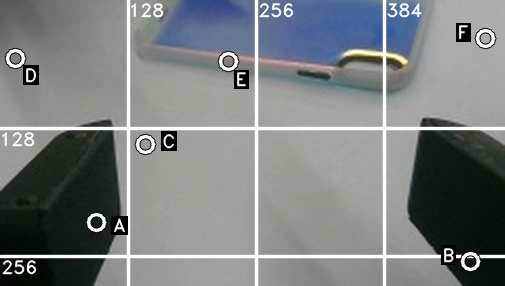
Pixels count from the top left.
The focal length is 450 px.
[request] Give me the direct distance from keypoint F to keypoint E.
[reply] 0.121 metres
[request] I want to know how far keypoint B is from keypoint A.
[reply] 0.074 metres
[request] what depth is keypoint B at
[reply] 0.088 metres
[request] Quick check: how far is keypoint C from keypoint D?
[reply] 0.123 metres
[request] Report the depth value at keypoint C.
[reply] 0.213 metres
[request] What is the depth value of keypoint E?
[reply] 0.233 metres
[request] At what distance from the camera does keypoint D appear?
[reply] 0.271 metres
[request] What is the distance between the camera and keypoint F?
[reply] 0.212 metres
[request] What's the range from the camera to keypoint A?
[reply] 0.087 metres
